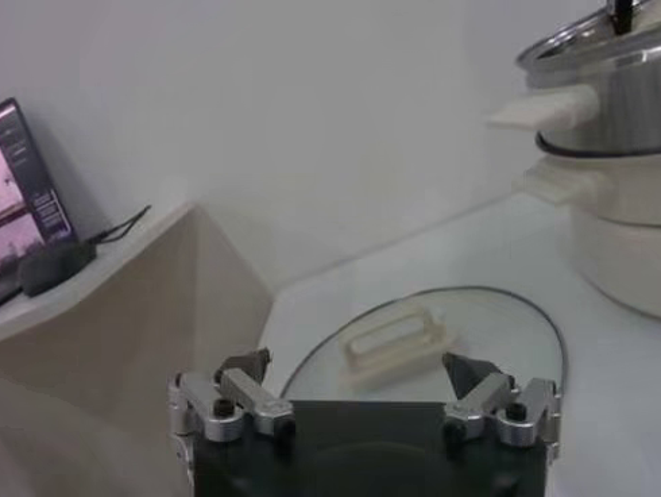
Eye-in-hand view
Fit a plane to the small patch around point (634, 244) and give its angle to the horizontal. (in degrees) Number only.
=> 88
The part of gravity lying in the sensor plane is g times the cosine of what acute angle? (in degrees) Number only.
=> 19
